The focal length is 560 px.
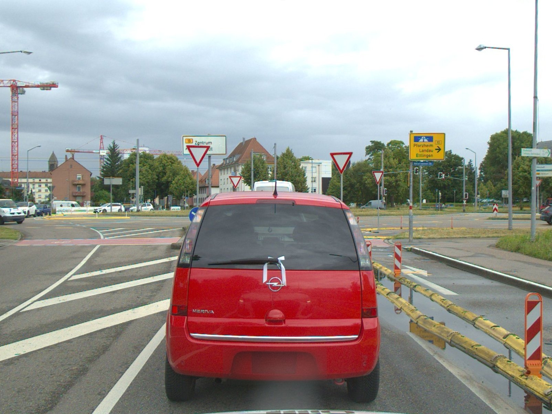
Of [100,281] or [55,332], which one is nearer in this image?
[55,332]

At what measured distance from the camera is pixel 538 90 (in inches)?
726

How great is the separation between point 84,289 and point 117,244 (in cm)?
1251

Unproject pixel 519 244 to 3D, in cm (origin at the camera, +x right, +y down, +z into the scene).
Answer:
(749, 109, 1709)

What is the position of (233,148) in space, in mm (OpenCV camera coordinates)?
(-1764, -2298, 23138)

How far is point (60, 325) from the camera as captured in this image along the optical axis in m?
7.12

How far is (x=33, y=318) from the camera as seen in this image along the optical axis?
25.3ft

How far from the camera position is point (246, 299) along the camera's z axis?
3.86 metres

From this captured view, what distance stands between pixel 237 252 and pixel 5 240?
25992 millimetres

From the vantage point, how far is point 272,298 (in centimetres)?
387

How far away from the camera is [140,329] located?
6781mm

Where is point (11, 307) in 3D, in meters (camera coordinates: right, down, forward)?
(-4.07, 1.48, 8.61)

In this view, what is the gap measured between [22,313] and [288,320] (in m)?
5.74

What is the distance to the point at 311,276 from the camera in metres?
3.93

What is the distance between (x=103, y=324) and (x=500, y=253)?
504 inches

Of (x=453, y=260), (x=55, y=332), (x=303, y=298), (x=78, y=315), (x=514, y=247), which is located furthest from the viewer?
(x=514, y=247)

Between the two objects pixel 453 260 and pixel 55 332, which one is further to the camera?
pixel 453 260

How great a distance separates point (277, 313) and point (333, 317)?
396mm

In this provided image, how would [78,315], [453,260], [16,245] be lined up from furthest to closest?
1. [16,245]
2. [453,260]
3. [78,315]

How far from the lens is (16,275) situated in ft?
42.3

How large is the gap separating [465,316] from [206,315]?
513 centimetres

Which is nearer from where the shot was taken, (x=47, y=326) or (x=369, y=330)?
(x=369, y=330)

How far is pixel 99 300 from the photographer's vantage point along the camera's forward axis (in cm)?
910
